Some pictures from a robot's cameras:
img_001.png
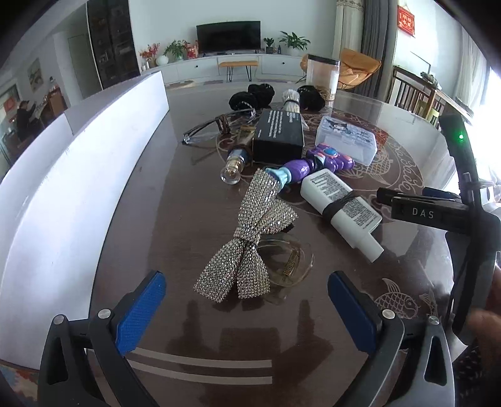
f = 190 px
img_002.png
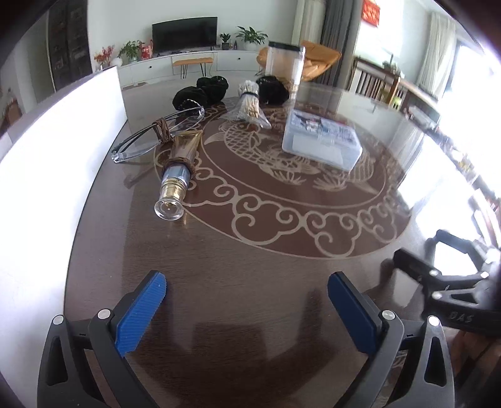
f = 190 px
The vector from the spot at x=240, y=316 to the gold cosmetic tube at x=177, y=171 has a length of 12 centimeters.
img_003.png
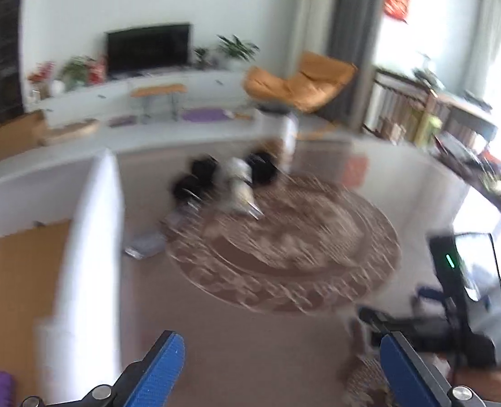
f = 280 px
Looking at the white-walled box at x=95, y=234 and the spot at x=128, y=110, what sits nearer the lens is the white-walled box at x=95, y=234.
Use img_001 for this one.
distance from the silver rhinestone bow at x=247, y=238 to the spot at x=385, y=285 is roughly 14 centimeters
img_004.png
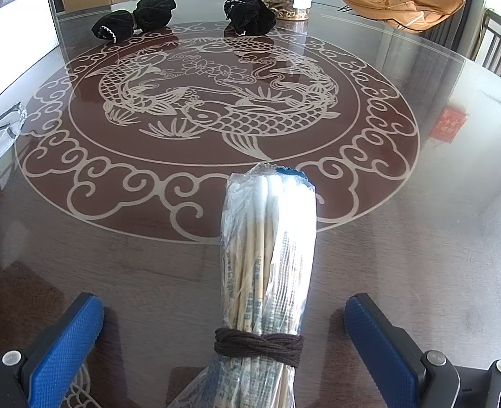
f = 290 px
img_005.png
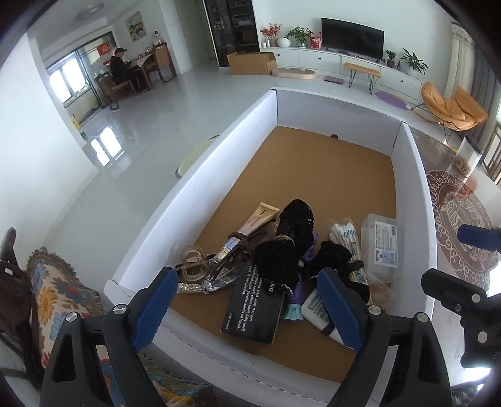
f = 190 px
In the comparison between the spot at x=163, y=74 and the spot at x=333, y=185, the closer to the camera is the spot at x=333, y=185.
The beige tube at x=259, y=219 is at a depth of 29 centimeters.
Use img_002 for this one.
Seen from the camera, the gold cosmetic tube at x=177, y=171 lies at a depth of 15 centimeters.
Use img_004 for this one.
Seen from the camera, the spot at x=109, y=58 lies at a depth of 26 centimeters.
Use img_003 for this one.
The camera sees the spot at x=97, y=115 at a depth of 246 centimeters.
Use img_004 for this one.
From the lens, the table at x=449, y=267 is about 13 centimeters away.
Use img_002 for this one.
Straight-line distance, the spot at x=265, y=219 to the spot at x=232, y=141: 11 centimeters.
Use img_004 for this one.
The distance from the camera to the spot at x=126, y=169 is 15 centimeters.
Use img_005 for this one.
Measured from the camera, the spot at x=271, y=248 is 21 centimeters away.
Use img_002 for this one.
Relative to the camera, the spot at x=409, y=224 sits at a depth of 16 centimeters.
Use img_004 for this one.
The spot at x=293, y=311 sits 9 centimeters from the camera.
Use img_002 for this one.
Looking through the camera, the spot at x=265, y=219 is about 15 centimeters away.
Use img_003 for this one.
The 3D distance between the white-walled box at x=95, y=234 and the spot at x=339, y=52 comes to 287 centimeters.
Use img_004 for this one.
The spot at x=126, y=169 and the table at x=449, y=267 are 19 centimeters apart.
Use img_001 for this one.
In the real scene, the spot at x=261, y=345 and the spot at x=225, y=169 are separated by 16 centimeters, point to point.
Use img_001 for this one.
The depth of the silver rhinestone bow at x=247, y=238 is 11 centimeters.
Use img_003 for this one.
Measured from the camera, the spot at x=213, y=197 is 47 centimeters away.
